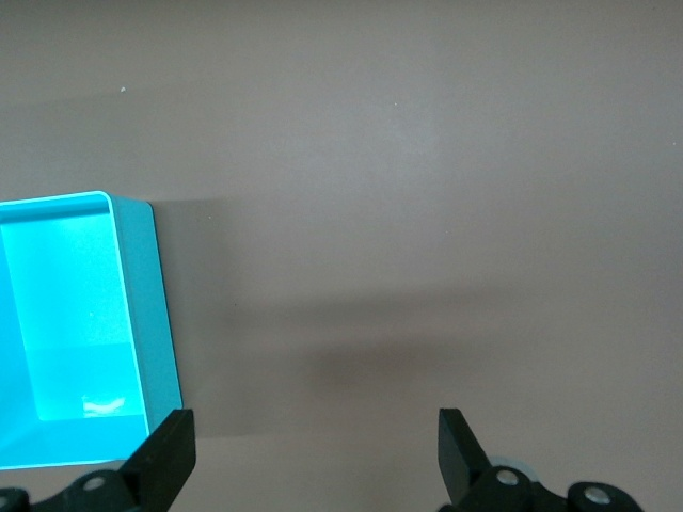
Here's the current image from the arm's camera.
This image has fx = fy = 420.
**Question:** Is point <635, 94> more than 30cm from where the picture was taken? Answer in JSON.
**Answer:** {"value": true}

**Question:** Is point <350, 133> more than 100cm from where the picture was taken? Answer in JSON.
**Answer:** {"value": false}

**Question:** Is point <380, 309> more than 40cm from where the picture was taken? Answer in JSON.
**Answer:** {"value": true}

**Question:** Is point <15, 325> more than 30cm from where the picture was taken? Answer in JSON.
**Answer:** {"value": true}

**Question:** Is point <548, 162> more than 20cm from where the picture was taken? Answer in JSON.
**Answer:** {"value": true}

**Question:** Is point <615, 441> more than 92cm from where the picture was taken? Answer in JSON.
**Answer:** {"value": false}

